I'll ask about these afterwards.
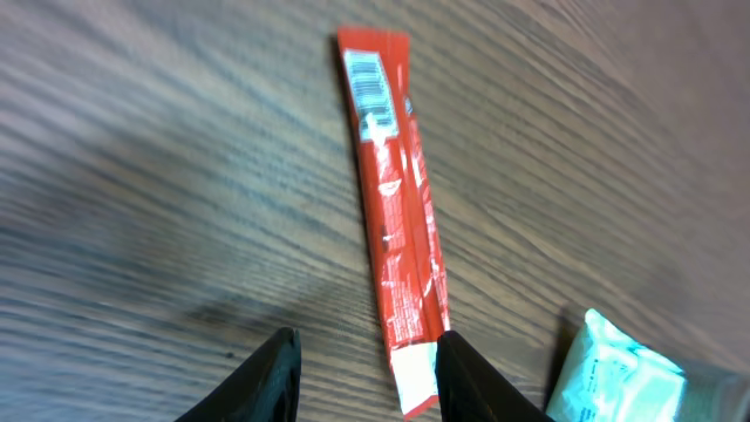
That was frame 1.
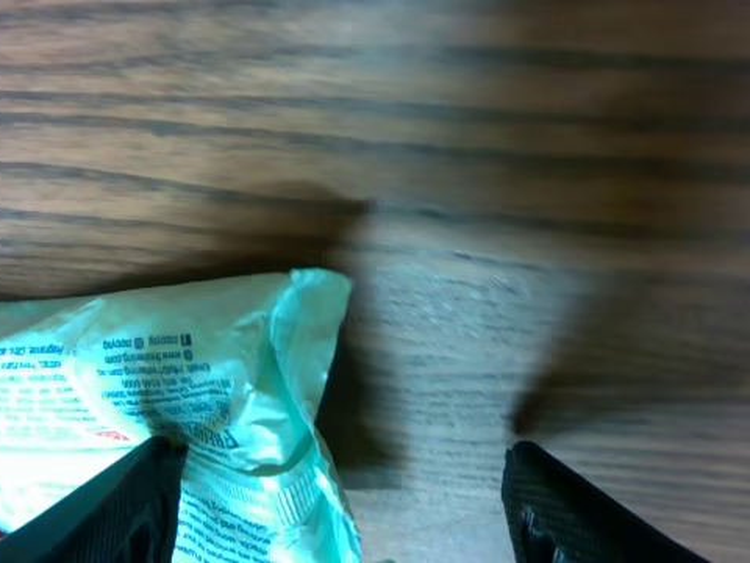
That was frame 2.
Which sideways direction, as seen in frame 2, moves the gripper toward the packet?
left
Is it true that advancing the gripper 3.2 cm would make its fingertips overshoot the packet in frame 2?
yes
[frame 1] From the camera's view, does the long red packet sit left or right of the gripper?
right
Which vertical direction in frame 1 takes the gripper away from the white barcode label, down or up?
down
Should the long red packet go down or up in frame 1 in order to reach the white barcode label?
up
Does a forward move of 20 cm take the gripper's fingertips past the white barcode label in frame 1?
yes
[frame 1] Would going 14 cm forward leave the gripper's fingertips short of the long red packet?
no
